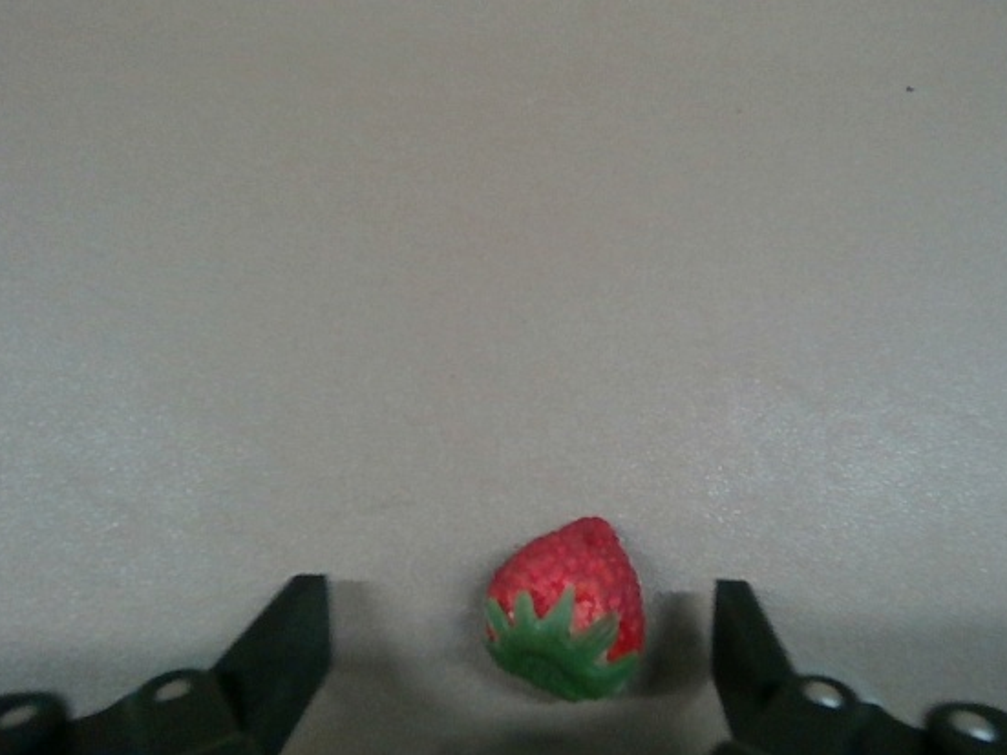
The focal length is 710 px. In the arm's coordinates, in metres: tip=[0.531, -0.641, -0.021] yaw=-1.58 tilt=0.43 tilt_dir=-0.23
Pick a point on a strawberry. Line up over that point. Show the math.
Strawberry: at (565, 611)
Spot straight below the gripper: (524, 624)
Gap right in the image ≈ 0.006 m
Gap up in the image ≈ 0.004 m
Image right, in the arm's axes = (cos(yaw), sin(yaw)) = (cos(-1.58), sin(-1.58)) = (-0.009, -1.000)
Image up, in the arm's axes = (-sin(yaw), cos(yaw)) = (1.000, -0.009)
Move = gap right × image right + gap up × image up = 0.006 × (-0.009, -1.000) + 0.004 × (1.000, -0.009) = (0.004, -0.006) m
Target = tip + move = (0.531, -0.641) + (0.004, -0.006) = (0.535, -0.647) m
Distance to move = √(0.004² + (-0.006)²) = 0.007 m
Lined up before the move (within 0.02 m)? 0.007 < 0.02, so yes
